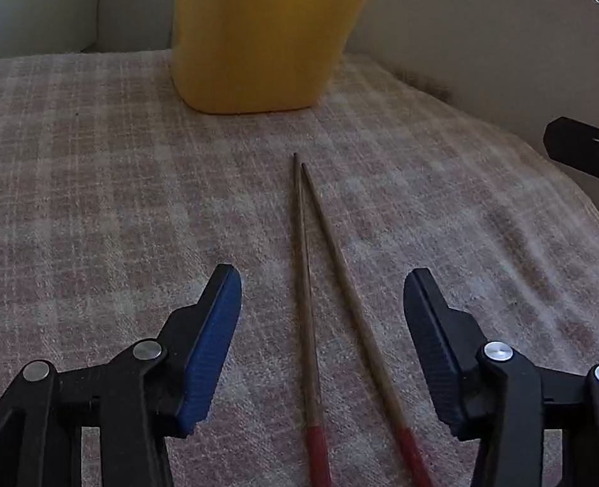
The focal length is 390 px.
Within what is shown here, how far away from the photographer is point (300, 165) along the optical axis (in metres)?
0.260

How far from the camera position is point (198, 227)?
0.688ft

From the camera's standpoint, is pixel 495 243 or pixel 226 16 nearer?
pixel 226 16

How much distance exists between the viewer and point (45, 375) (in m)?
0.069

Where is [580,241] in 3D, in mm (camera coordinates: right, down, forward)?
(247, 9, 282)

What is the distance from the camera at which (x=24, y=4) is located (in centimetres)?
32.0

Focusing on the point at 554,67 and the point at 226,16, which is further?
the point at 554,67

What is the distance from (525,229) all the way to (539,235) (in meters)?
0.016

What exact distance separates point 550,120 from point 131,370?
51.4cm

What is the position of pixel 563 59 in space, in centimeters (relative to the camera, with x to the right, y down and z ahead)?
(31.0, -20.1, 34.2)

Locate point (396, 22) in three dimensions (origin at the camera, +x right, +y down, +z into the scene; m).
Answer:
(0.110, -0.246, 0.381)

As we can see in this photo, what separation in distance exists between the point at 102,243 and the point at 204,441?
0.110 metres

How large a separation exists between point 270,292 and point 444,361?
12.9cm

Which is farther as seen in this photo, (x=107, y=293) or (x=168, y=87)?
(x=168, y=87)

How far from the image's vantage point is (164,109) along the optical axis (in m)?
0.257

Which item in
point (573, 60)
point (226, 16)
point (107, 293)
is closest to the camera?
point (107, 293)

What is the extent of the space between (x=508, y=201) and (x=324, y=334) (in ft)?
0.656

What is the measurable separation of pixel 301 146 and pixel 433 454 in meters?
0.214

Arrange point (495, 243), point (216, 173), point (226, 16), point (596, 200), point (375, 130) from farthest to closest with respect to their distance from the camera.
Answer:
1. point (596, 200)
2. point (375, 130)
3. point (495, 243)
4. point (216, 173)
5. point (226, 16)

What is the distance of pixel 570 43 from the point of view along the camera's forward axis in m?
0.324

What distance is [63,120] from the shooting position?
0.732ft

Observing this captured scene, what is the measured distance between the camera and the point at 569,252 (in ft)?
0.892

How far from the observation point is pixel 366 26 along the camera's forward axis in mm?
395
